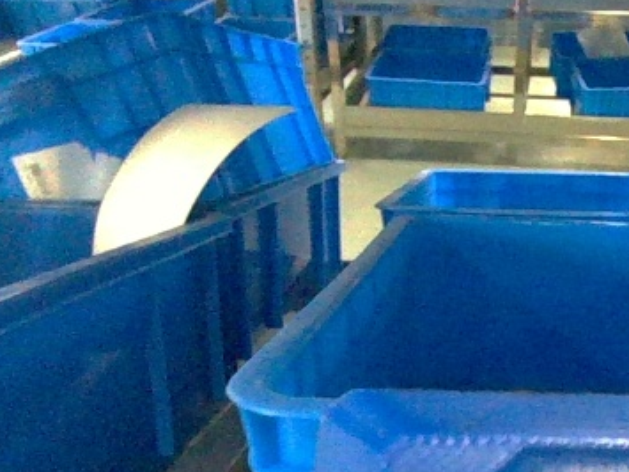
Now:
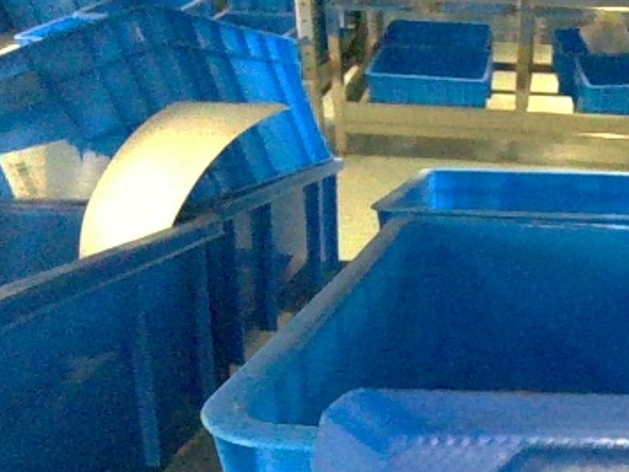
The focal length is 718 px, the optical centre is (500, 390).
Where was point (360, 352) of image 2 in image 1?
[367, 342]
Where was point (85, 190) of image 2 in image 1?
[98, 190]
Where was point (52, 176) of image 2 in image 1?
[65, 177]
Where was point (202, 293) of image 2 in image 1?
[212, 289]
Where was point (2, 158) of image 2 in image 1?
[17, 160]
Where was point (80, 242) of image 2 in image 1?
[94, 239]
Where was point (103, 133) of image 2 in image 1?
[115, 135]
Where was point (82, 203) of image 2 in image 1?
[95, 202]
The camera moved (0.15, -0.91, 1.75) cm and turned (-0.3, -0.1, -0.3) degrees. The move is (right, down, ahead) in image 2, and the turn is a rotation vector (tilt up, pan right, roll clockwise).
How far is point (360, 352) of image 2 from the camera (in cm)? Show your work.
Same point in image 1: (367, 342)
Lens distortion: small
Corrected for the turn = (367, 342) rotated by (0.3, 0.1, 0.3) degrees = (369, 338)
Disparity in y = 338 - 352 = -14 px
Pixels from centre = 338 - 390 = -52 px
Depth = (focal length * move down - pixels from centre * move ahead) / disparity = (718 * (-0.91) - (-52) * 1.75) / (-14) = (-653.38 - (-91)) / (-14) = -562.38 / (-14) = 40.2 cm
